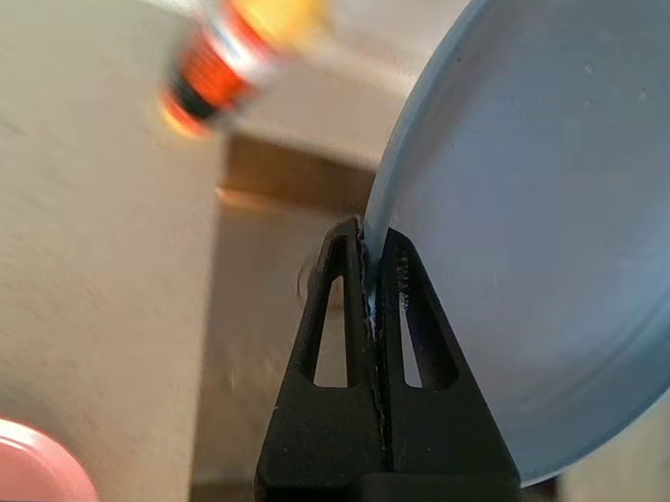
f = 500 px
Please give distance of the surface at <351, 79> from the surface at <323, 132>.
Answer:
0.074 metres
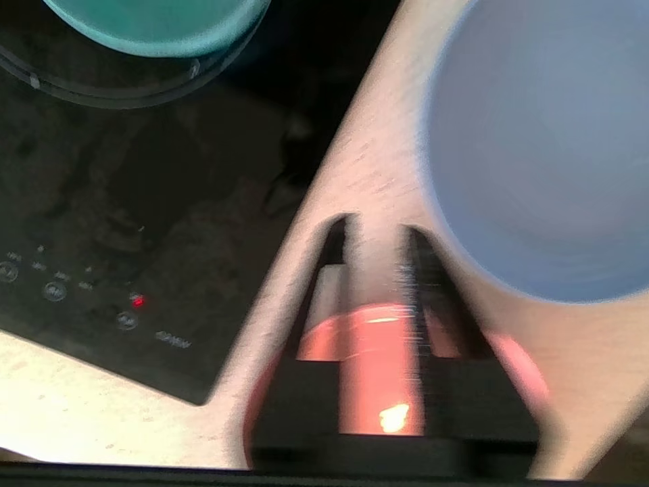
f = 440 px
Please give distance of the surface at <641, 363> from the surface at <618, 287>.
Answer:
0.080 metres
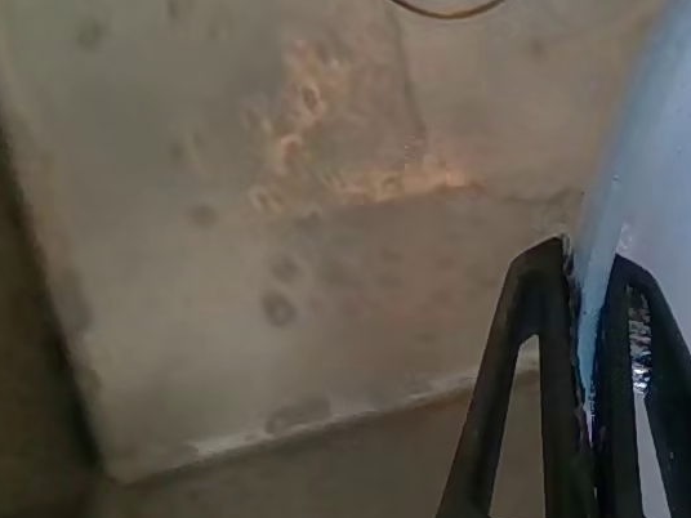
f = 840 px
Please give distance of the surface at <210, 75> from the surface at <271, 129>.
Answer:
0.041 metres
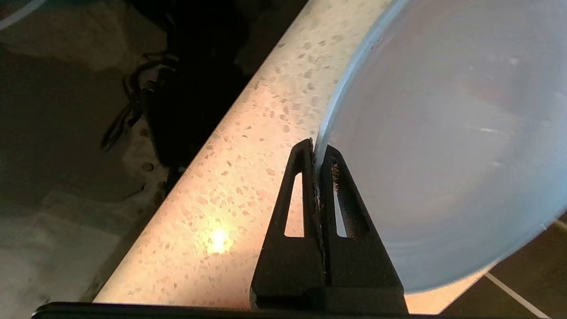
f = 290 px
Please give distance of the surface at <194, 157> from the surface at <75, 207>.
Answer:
0.056 metres
